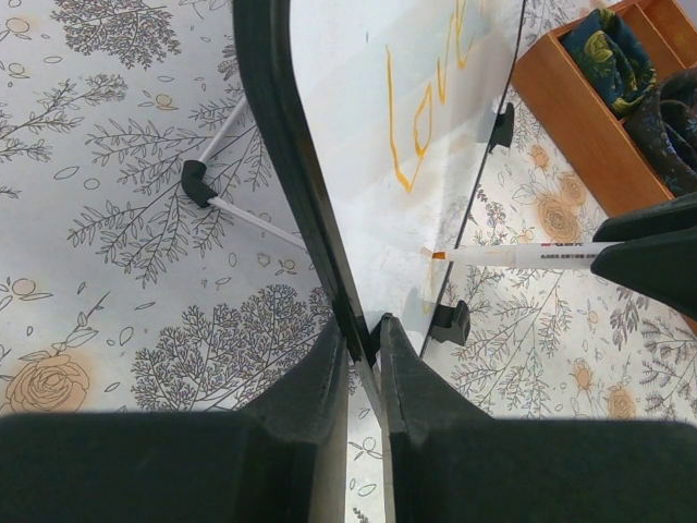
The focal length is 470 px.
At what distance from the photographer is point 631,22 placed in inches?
17.60

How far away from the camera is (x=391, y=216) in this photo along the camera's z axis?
13.3 cm

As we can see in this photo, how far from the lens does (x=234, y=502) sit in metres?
0.030

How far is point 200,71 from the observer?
0.893 feet

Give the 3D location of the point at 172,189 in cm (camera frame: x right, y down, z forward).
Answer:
(-8.8, -3.6, 24.0)

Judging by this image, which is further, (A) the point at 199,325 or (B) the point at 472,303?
(B) the point at 472,303

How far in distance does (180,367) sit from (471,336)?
165 mm

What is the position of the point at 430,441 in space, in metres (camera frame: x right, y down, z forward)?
(0.006, 0.014, 0.035)

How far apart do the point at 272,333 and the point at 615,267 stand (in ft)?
0.508

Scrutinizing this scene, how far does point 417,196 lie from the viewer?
0.511ft

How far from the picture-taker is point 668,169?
33.4cm

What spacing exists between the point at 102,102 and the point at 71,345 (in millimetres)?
123

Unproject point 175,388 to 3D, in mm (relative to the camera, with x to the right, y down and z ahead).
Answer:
(-75, 56, 209)

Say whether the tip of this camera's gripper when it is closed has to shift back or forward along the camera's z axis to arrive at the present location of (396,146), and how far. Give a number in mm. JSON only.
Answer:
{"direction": "back", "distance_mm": 26}

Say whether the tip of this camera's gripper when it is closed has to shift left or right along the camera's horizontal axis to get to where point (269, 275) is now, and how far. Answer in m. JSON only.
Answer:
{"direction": "left", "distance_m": 0.046}

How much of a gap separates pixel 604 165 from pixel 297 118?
362 mm

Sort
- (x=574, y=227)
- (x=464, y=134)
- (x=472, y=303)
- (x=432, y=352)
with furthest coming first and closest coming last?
(x=574, y=227) > (x=472, y=303) > (x=432, y=352) > (x=464, y=134)

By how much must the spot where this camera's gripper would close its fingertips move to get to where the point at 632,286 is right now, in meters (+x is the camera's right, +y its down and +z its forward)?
(0.096, -0.012, 0.012)

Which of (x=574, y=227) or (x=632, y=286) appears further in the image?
(x=574, y=227)

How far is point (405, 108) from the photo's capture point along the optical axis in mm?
123

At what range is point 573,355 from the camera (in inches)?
12.16

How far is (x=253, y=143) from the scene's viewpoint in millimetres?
268

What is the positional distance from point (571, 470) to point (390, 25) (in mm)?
98

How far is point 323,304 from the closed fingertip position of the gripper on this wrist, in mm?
104

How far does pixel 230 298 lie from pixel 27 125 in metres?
0.122

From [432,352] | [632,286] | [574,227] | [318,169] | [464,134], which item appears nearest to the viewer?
[318,169]
